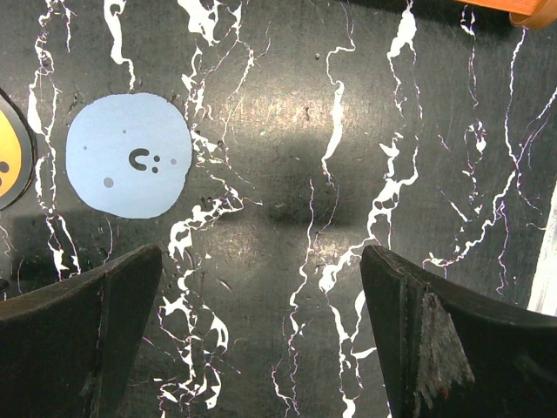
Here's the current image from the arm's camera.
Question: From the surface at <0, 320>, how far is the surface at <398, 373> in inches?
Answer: 4.1 inches.

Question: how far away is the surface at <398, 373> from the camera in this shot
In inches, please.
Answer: 4.2 inches.

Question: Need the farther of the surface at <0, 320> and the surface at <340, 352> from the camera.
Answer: The surface at <340, 352>.

